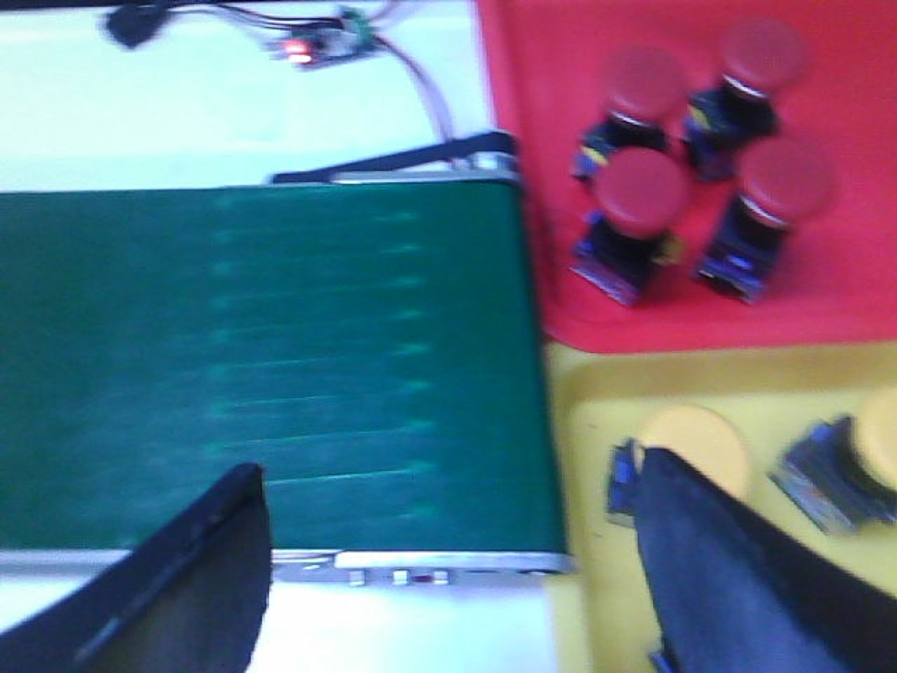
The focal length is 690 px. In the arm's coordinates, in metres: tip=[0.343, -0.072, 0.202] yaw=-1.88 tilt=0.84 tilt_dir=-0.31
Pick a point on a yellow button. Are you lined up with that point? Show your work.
Yellow button: at (693, 431)
Going straight down, the gripper lands at: (462, 611)
Offset right in the image ≈ 0.081 m
Offset up in the image ≈ 0.050 m
Image right, in the arm's axes = (cos(yaw), sin(yaw)) = (cos(-1.88), sin(-1.88)) = (-0.304, -0.953)
Image up, in the arm's axes = (-sin(yaw), cos(yaw)) = (0.953, -0.304)
Move = offset right * image right + offset up * image up = 0.081 * (-0.304, -0.953) + 0.050 * (0.953, -0.304) = (0.023, -0.092) m
Goal = tip + move = (0.343, -0.072) + (0.023, -0.092) = (0.366, -0.164) m
Length of the move = sqrt(0.023^2 + (-0.092)^2) = 0.095 m
Lined up (within 0.02 m)? 0.095 >= 0.02, so no
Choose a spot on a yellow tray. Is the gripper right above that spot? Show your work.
Yellow tray: at (771, 391)
Going straight down, the gripper lands at: (462, 611)
Offset right in the image ≈ 0.146 m
Offset up in the image ≈ 0.092 m
Image right, in the arm's axes = (cos(yaw), sin(yaw)) = (cos(-1.88), sin(-1.88)) = (-0.304, -0.953)
Image up, in the arm's axes = (-sin(yaw), cos(yaw)) = (0.953, -0.304)
Move = offset right * image right + offset up * image up = 0.146 * (-0.304, -0.953) + 0.092 * (0.953, -0.304) = (0.043, -0.167) m
Goal = tip + move = (0.343, -0.072) + (0.043, -0.167) = (0.386, -0.239) m
Length of the move = sqrt(0.043^2 + (-0.167)^2) = 0.172 m
Lined up (within 0.02 m)? 0.172 >= 0.02, so no
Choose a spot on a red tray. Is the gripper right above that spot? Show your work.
Red tray: at (833, 286)
Going straight down, the gripper lands at: (462, 611)
Offset right in the image ≈ 0.186 m
Offset up in the image ≈ 0.144 m
Image right, in the arm's axes = (cos(yaw), sin(yaw)) = (cos(-1.88), sin(-1.88)) = (-0.304, -0.953)
Image up, in the arm's axes = (-sin(yaw), cos(yaw)) = (0.953, -0.304)
Move = offset right * image right + offset up * image up = 0.186 * (-0.304, -0.953) + 0.144 * (0.953, -0.304) = (0.081, -0.221) m
Goal = tip + move = (0.343, -0.072) + (0.081, -0.221) = (0.424, -0.293) m
Length of the move = sqrt(0.081^2 + (-0.221)^2) = 0.235 m
Lined up (within 0.02 m)? 0.235 >= 0.02, so no
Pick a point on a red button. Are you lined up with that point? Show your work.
Red button: at (642, 185)
Going straight down, the gripper lands at: (462, 611)
Offset right in the image ≈ 0.076 m
Offset up in the image ≈ 0.148 m
Image right, in the arm's axes = (cos(yaw), sin(yaw)) = (cos(-1.88), sin(-1.88)) = (-0.304, -0.953)
Image up, in the arm's axes = (-sin(yaw), cos(yaw)) = (0.953, -0.304)
Move = offset right * image right + offset up * image up = 0.076 * (-0.304, -0.953) + 0.148 * (0.953, -0.304) = (0.118, -0.117) m
Goal = tip + move = (0.343, -0.072) + (0.118, -0.117) = (0.461, -0.189) m
Length of the move = sqrt(0.118^2 + (-0.117)^2) = 0.166 m
Lined up (within 0.02 m)? 0.166 >= 0.02, so no
